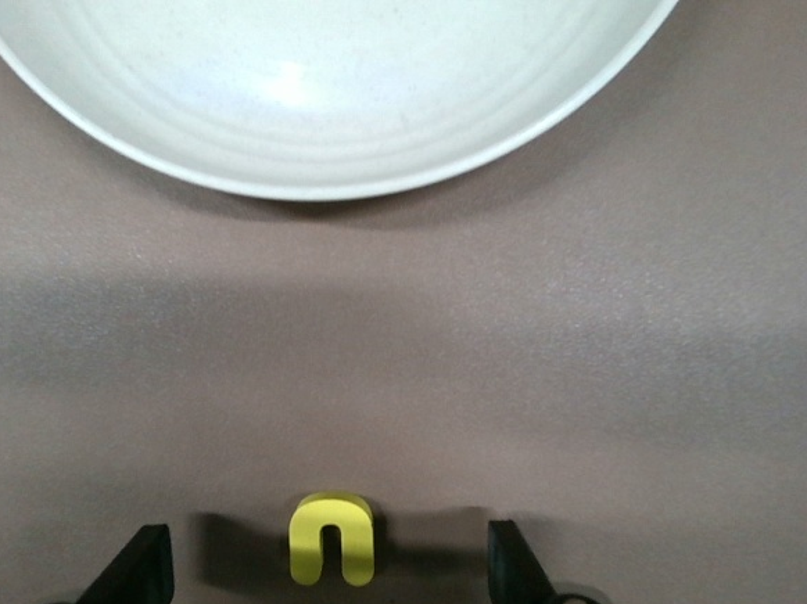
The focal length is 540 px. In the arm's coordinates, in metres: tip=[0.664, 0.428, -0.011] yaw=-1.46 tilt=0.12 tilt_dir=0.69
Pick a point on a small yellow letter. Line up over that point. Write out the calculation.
Small yellow letter: pixel (332, 513)
Where the gripper would land: (330, 529)
Error right in the picture ≈ 0.002 m
Error up in the picture ≈ 0.010 m
Picture right, in the arm's axes = (cos(yaw), sin(yaw)) = (cos(-1.46), sin(-1.46)) = (0.111, -0.994)
Picture up, in the arm's axes = (-sin(yaw), cos(yaw)) = (0.994, 0.111)
Move = error right * picture right + error up * picture up = 0.002 * (0.111, -0.994) + 0.010 * (0.994, 0.111) = (0.010, -0.001) m
Goal = tip + move = (0.664, 0.428) + (0.010, -0.001) = (0.674, 0.427) m
Length of the move = sqrt(0.010^2 + (-0.001)^2) = 0.010 m
Lined up to begin with (within 0.02 m)? 0.010 < 0.02, so yes
